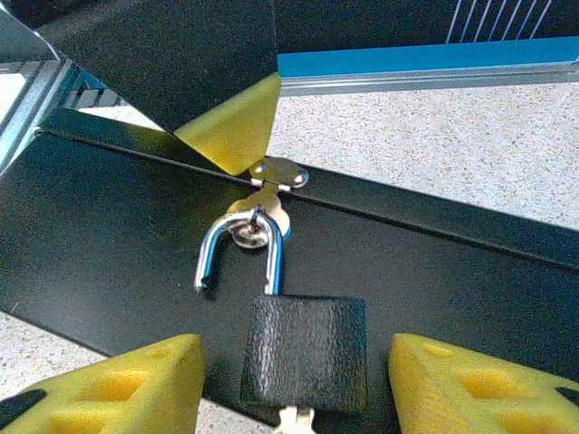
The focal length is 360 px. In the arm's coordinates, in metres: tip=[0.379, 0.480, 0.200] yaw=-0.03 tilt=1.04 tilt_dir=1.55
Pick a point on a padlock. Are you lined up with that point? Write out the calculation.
Padlock: at (304, 353)
Going straight down, the gripper lands at: (296, 352)
Gap right in the image ≈ 0.002 m
Gap up in the image ≈ -0.002 m
Image right, in the arm's axes = (cos(yaw), sin(yaw)) = (cos(-0.03), sin(-0.03)) = (1.000, -0.030)
Image up, in the arm's axes = (-sin(yaw), cos(yaw)) = (0.030, 1.000)
Move = gap right × image right + gap up × image up = 0.002 × (1.000, -0.030) + (-0.002) × (0.030, 1.000) = (0.002, -0.002) m
New position = tip + move = (0.379, 0.480) + (0.002, -0.002) = (0.381, 0.478) m
Length of the move = √(0.002² + (-0.002)²) = 0.003 m
Lined up (within 0.02 m)? 0.003 < 0.02, so yes
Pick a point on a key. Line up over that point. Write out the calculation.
Key: at (294, 419)
Going straight down, the gripper lands at: (296, 352)
Gap right in the image ≈ -0.001 m
Gap up in the image ≈ -0.016 m
Image right, in the arm's axes = (cos(yaw), sin(yaw)) = (cos(-0.03), sin(-0.03)) = (1.000, -0.030)
Image up, in the arm's axes = (-sin(yaw), cos(yaw)) = (0.030, 1.000)
Move = gap right × image right + gap up × image up = -0.001 × (1.000, -0.030) + (-0.016) × (0.030, 1.000) = (-0.001, -0.016) m
New position = tip + move = (0.379, 0.480) + (-0.001, -0.016) = (0.378, 0.464) m
Length of the move = √((-0.001)² + (-0.016)²) = 0.016 m
Already lined up (within 0.02 m)? 0.016 < 0.02, so yes
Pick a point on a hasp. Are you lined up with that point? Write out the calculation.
Hasp: at (279, 172)
Going straight down, the gripper lands at: (296, 352)
Gap right in the image ≈ -0.006 m
Gap up in the image ≈ 0.064 m
Image right, in the arm's axes = (cos(yaw), sin(yaw)) = (cos(-0.03), sin(-0.03)) = (1.000, -0.030)
Image up, in the arm's axes = (-sin(yaw), cos(yaw)) = (0.030, 1.000)
Move = gap right × image right + gap up × image up = -0.006 × (1.000, -0.030) + 0.064 × (0.030, 1.000) = (-0.004, 0.064) m
New position = tip + move = (0.379, 0.480) + (-0.004, 0.064) = (0.375, 0.544) m
Length of the move = √((-0.004)² + 0.064²) = 0.064 m
Lined up (within 0.02 m)? 0.064 ≥ 0.02, so no
